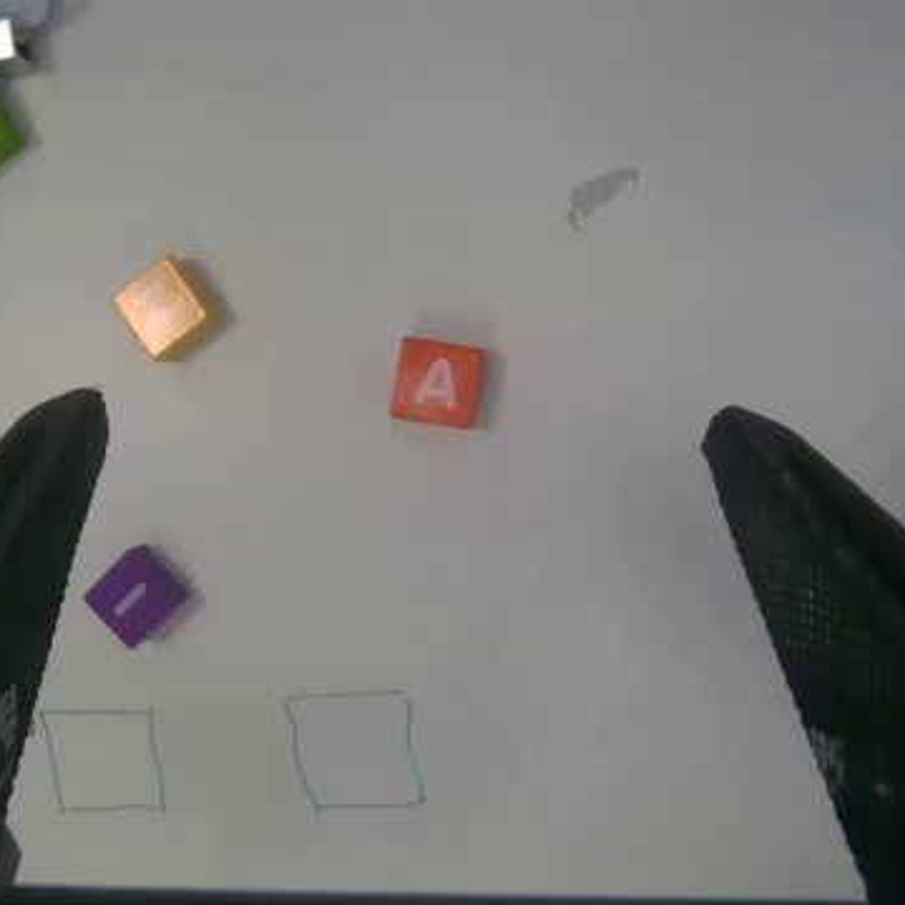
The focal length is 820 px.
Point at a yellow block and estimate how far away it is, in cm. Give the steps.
Pixel: (164, 312)
Edges: (142, 275), (188, 342)
Span in pixels = √((188 - 142)² + (342 - 275)²) = 81 px
Physical span ≈ 3.1 cm
Depth = focal length × physical span / span in pixels = 820 × 3.1 / 81 = 31.4 cm
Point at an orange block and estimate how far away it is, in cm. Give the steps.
Pixel: (438, 365)
Edges: (399, 376), (481, 390)
Span in pixels = √((481 - 399)² + (390 - 376)²) = 83 px
Physical span ≈ 3.0 cm
Depth = focal length × physical span / span in pixels = 820 × 3.0 / 83 = 29.6 cm
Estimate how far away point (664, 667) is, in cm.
30.5
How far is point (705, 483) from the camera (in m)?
0.298
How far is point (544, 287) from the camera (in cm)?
30.4
